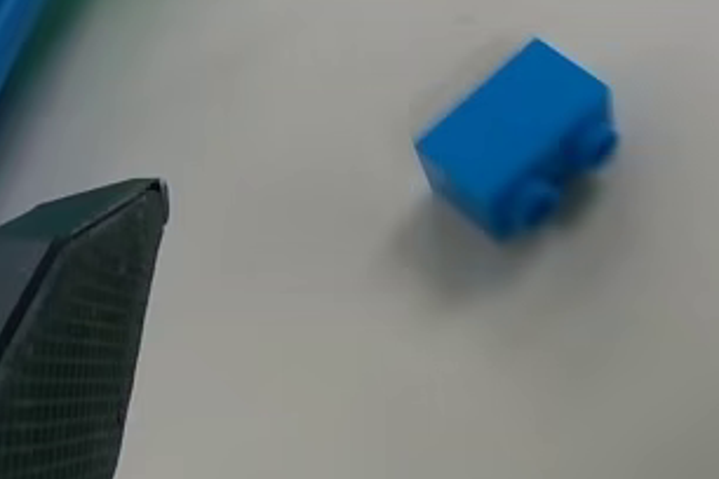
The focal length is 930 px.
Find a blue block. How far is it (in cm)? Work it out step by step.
Pixel: (513, 135)
Edges: (456, 205), (589, 72)
Size in the image = √((589 − 456)² + (205 − 72)²) = 188 px
Actual size ≈ 3.5 cm
Distance = focal length × actual size / size in the image = 930 × 3.5 / 188 = 17.3 cm
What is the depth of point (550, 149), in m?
0.167
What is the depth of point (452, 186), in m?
0.173
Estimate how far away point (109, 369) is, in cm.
8.2
